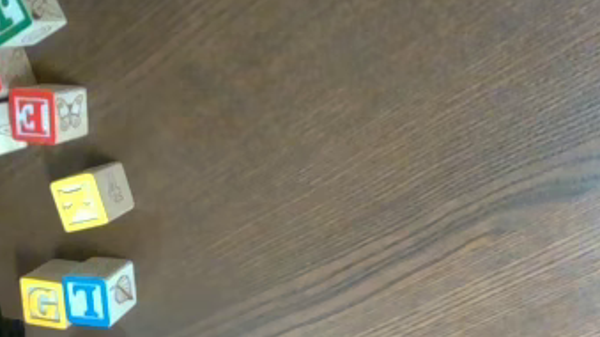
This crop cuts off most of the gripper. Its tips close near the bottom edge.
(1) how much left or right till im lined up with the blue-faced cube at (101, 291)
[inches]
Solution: Approximately 4 in left.
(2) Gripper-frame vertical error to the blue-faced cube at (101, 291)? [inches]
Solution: You'd move 6 in down.
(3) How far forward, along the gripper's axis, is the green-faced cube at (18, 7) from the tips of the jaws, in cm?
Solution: About 24 cm.
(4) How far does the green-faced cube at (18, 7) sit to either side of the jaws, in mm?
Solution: Approximately 151 mm left.
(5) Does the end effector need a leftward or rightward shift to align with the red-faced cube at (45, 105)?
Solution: Going by the photo, left.
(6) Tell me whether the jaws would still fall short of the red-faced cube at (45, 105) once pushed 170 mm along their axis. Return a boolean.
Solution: True
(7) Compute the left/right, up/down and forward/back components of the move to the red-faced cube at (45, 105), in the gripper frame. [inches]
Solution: The gripper should go 5 in left, 2 in down and 9 in forward.
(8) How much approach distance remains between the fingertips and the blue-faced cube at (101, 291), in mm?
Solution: 190 mm ahead.
